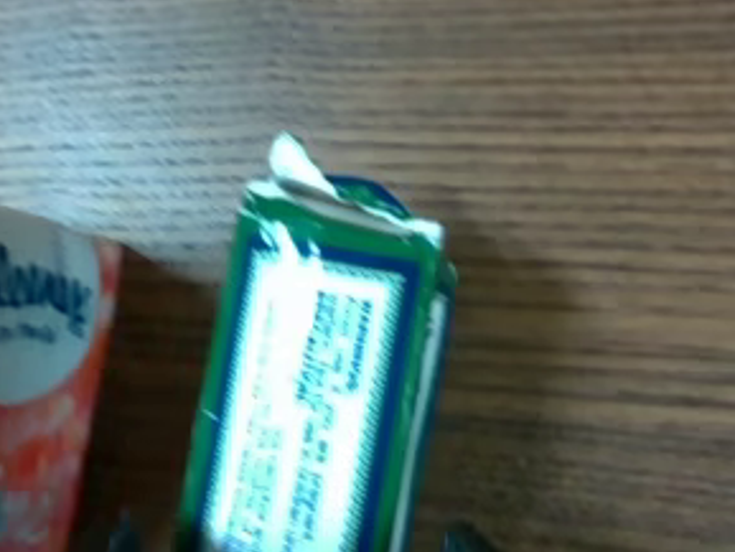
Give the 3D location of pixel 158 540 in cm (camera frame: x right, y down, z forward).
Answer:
(-3.3, 4.2, 12.9)

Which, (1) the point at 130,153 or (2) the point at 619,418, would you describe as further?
(1) the point at 130,153

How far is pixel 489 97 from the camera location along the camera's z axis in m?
0.12

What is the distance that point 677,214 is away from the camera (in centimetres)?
11.8

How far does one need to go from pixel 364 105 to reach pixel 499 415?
0.05 metres

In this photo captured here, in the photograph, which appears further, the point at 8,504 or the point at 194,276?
the point at 194,276

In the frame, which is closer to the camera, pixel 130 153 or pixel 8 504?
pixel 8 504

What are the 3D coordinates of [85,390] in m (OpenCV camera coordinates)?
(-0.043, 0.017, 0.122)

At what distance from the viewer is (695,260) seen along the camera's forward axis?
0.12 meters

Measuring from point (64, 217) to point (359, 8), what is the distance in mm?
61

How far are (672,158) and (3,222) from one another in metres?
0.09

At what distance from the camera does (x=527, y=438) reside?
0.12m

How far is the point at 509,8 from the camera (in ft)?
0.41

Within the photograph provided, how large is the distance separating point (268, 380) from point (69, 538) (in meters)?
0.06

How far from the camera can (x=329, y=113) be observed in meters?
0.13

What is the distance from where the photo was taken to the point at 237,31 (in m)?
0.14

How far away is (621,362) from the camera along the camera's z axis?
117 millimetres

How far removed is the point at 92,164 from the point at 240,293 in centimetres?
5.8

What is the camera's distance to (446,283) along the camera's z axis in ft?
0.32

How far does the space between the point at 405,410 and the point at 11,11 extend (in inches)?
4.28

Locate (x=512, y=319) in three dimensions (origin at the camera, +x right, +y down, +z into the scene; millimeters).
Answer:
(20, 6, 121)
